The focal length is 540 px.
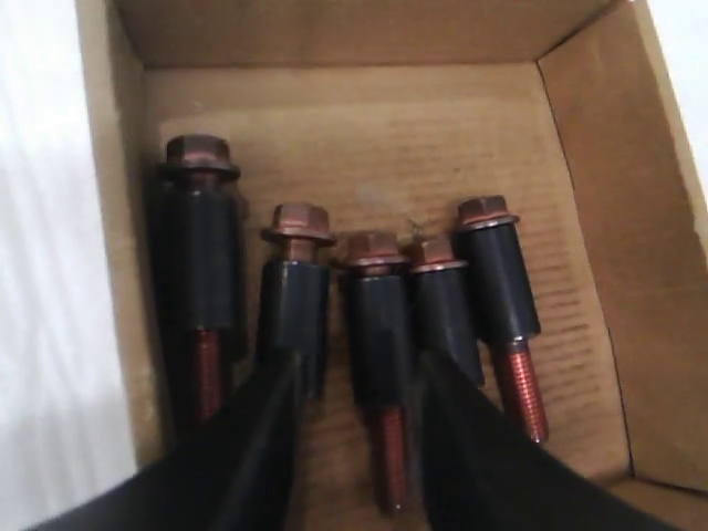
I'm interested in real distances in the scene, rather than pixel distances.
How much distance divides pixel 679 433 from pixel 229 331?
0.13 metres

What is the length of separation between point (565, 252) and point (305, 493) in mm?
112

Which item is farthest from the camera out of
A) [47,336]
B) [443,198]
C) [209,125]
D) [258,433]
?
[443,198]

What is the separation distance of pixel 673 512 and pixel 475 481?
0.339ft

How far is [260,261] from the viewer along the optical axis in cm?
15.1

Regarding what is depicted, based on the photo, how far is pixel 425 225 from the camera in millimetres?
170

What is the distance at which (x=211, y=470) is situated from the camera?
7.1cm

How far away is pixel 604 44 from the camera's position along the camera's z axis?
169 millimetres

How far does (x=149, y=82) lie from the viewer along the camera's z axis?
0.492 feet

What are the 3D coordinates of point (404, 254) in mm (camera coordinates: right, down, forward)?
(14, 4, 157)

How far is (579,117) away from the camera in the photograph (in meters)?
0.18

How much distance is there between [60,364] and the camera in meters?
0.13

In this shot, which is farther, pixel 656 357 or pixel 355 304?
pixel 656 357

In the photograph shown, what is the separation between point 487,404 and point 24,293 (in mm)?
110

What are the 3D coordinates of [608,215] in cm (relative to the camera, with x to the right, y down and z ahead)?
(8.1, -0.9, 17.6)

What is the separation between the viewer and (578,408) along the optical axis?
0.17 metres

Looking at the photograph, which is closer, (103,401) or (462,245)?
(103,401)

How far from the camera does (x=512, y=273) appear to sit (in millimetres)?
154

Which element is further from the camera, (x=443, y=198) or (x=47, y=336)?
(x=443, y=198)

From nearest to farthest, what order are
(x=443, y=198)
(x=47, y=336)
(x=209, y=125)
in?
(x=47, y=336), (x=209, y=125), (x=443, y=198)

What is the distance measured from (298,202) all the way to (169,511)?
105mm

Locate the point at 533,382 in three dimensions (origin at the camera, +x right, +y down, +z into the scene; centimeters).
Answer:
(5.1, 4.0, 15.8)

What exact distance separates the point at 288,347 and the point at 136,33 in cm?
8.4
